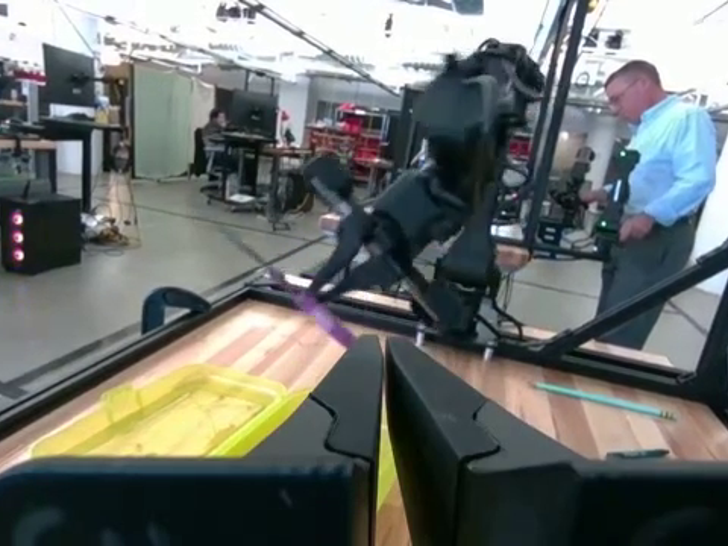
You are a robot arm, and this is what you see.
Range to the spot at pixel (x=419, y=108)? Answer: 0.38 meters.
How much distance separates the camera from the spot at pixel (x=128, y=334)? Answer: 2.57 meters.
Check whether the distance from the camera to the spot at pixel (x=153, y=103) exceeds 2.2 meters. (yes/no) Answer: Yes.
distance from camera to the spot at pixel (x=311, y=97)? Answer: 5.16 meters.
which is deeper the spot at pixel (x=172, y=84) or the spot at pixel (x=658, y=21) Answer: The spot at pixel (x=172, y=84).
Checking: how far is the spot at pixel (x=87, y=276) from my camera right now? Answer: 3.32 meters.
